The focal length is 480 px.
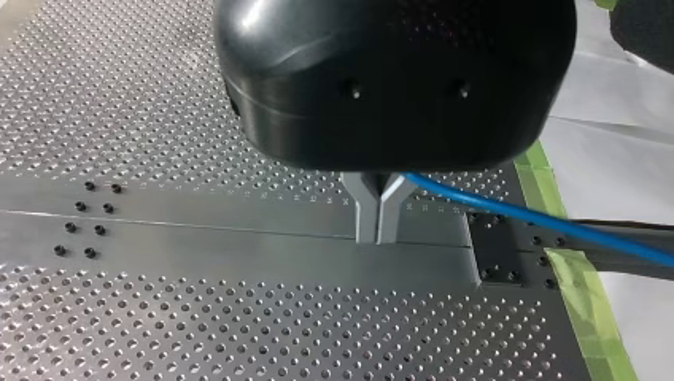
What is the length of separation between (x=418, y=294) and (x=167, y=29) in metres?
0.587

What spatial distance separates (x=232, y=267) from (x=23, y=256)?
0.210m

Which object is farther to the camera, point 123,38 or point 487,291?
point 123,38

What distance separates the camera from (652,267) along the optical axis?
0.588 meters

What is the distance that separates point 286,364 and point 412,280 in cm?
16.4

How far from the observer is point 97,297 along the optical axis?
47.4 centimetres

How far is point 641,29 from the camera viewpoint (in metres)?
0.937

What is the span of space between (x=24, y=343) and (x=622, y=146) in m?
0.803

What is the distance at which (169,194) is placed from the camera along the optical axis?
1.858 ft

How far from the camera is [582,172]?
2.227 feet

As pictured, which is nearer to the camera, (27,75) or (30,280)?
(30,280)

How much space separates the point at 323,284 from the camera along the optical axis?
1.681 feet

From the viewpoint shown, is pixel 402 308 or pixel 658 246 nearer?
pixel 402 308

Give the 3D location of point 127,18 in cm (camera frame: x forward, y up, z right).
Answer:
(78.7, 30.4, -34.8)

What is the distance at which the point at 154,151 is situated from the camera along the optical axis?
1.992 feet

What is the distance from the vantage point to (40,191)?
54.7 centimetres

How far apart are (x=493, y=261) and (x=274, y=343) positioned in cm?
26.5

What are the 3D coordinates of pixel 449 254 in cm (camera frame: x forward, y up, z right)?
(55.8, -5.7, 12.3)

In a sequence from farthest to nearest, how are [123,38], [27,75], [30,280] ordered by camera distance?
[123,38] → [27,75] → [30,280]

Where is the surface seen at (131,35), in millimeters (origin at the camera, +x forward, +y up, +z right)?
(756, 265, -329)

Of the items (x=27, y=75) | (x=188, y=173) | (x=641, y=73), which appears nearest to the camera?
(x=188, y=173)

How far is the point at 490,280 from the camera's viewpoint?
1.760ft

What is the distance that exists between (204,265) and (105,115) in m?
0.279
